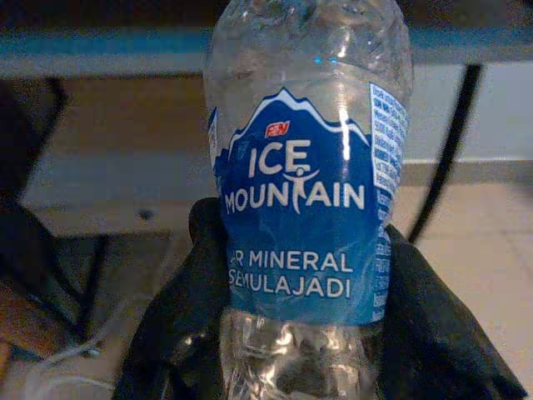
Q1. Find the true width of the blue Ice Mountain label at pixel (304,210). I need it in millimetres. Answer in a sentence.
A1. The physical width of the blue Ice Mountain label at pixel (304,210) comes out to 34 mm.

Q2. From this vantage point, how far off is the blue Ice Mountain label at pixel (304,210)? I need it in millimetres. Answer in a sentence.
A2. In this image, the depth of the blue Ice Mountain label at pixel (304,210) is roughly 60 mm.

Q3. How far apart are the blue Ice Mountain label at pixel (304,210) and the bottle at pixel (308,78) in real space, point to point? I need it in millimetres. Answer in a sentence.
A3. The distance from the blue Ice Mountain label at pixel (304,210) to the bottle at pixel (308,78) is 26 mm.

